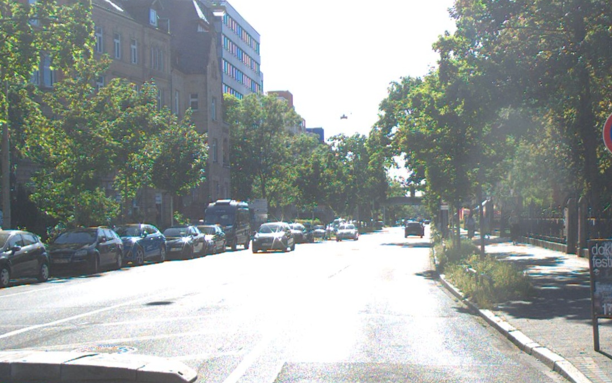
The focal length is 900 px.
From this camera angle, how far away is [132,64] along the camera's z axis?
227ft

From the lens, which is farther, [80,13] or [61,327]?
[80,13]

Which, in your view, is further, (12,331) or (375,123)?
(375,123)

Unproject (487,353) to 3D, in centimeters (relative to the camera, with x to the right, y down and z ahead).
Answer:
(221, 188, 1086)

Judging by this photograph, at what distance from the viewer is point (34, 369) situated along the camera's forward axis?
8970 mm

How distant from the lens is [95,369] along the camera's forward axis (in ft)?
29.0

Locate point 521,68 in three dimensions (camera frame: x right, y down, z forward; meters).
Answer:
(6.35, -3.47, 26.36)

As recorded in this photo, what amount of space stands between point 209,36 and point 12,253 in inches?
2289

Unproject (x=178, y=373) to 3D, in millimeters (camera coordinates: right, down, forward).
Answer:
(-1233, 1677, 8781)

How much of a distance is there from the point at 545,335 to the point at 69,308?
28.9ft

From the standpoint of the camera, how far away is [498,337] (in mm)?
12534

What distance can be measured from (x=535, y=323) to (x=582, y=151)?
1605 centimetres

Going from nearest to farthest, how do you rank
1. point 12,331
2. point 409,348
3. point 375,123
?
1. point 409,348
2. point 12,331
3. point 375,123

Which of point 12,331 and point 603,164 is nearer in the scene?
point 12,331

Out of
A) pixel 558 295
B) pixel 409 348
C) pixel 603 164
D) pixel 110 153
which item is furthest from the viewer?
pixel 110 153

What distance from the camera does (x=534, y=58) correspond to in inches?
1043

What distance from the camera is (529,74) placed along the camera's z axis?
2617cm

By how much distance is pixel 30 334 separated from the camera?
12.4m

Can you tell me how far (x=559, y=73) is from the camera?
2568 cm

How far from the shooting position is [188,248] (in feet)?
132

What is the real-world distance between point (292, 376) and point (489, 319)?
6.55 m

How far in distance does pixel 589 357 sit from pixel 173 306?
336 inches

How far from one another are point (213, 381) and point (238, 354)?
1.85 meters
